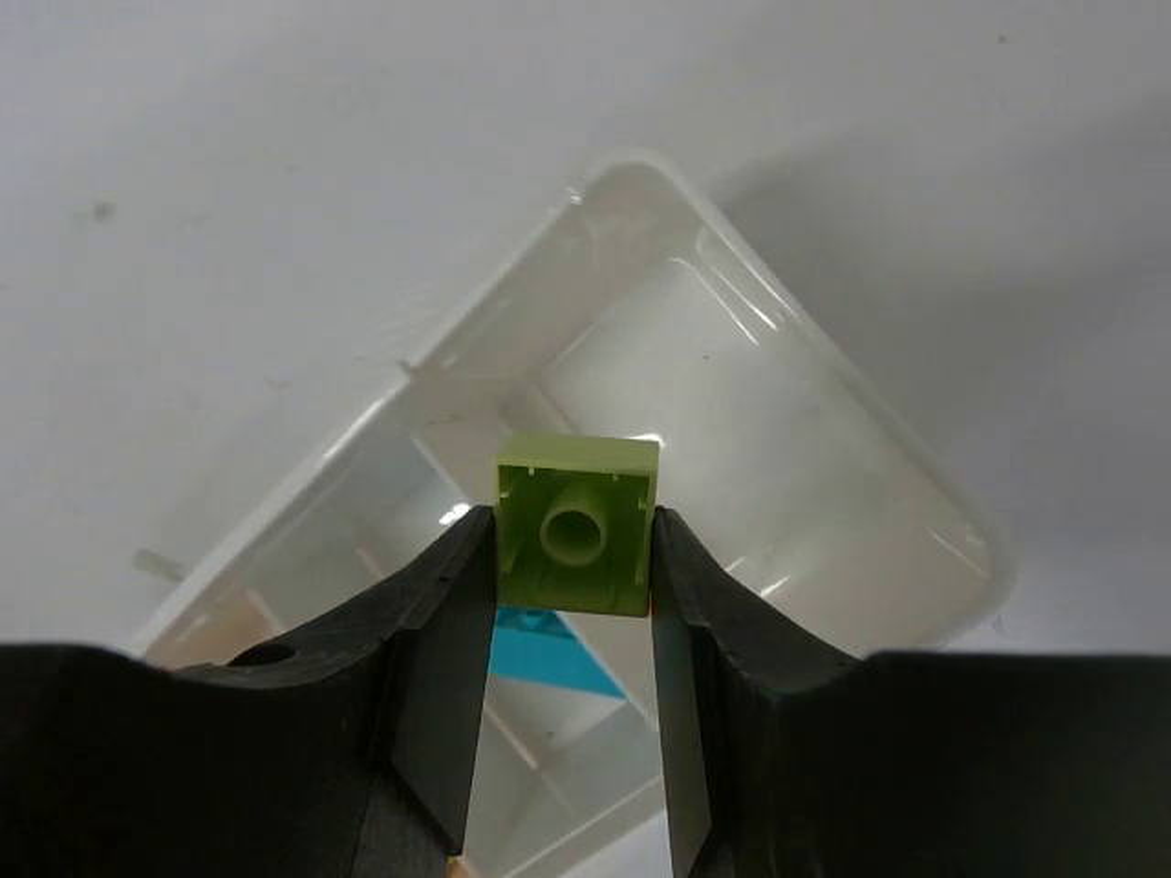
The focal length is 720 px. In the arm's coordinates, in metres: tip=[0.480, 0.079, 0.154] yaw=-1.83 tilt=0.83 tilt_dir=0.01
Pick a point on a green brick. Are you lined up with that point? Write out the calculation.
Green brick: pixel (575, 494)
Where the gripper would land if lowered straight down: (573, 525)
Error right in the image ≈ 0.003 m
Error up in the image ≈ 0.008 m
Image right, in the arm's axes = (cos(yaw), sin(yaw)) = (cos(-1.83), sin(-1.83)) = (-0.256, -0.967)
Image up, in the arm's axes = (-sin(yaw), cos(yaw)) = (0.967, -0.256)
Move = error right · image right + error up · image up = 0.003 · (-0.256, -0.967) + 0.008 · (0.967, -0.256) = (0.007, -0.005) m
New position = tip + move = (0.480, 0.079) + (0.007, -0.005) = (0.487, 0.074) m
Length of the move = √(0.007² + (-0.005)²) = 0.009 m
Lined up (within 0.02 m)? 0.009 < 0.02, so yes
